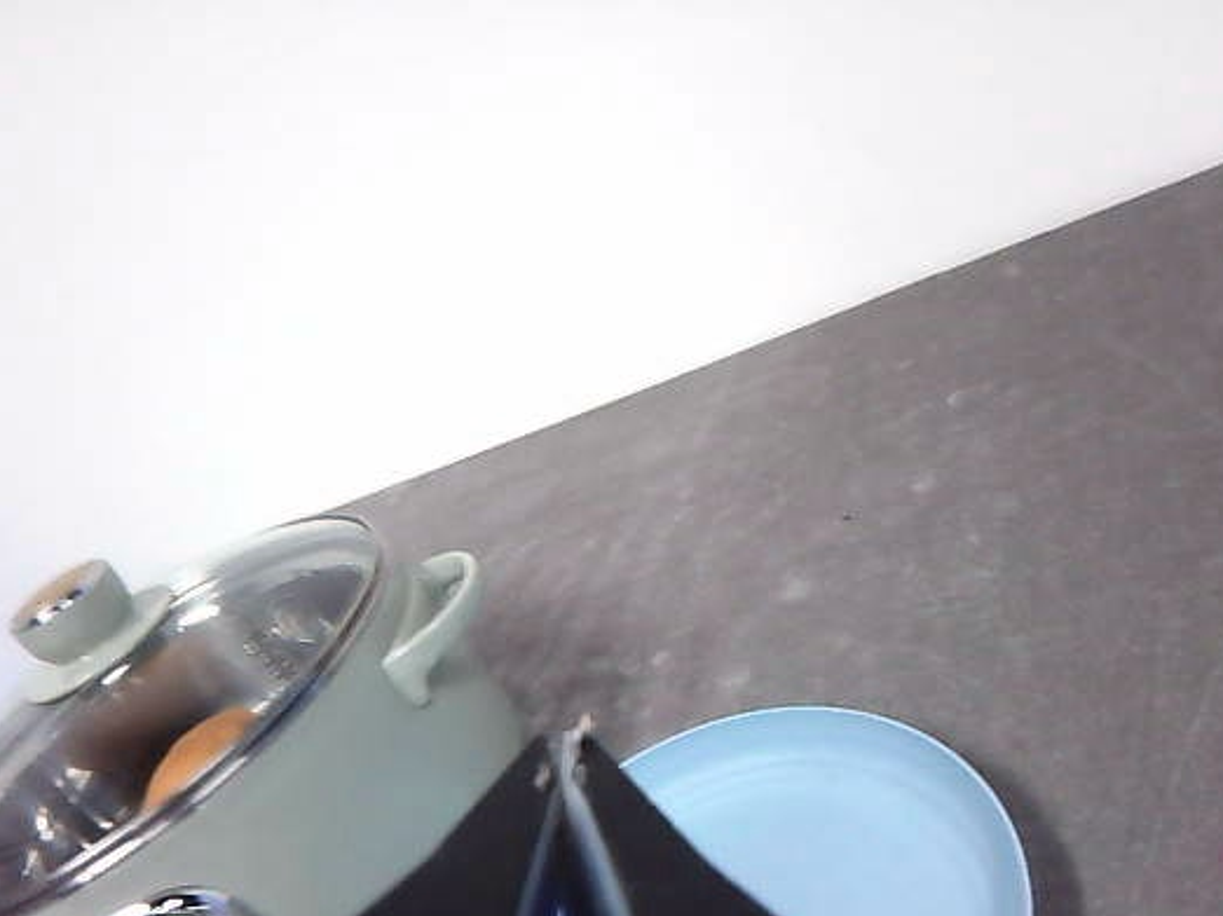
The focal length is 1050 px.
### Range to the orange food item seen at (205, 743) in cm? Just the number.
45.4

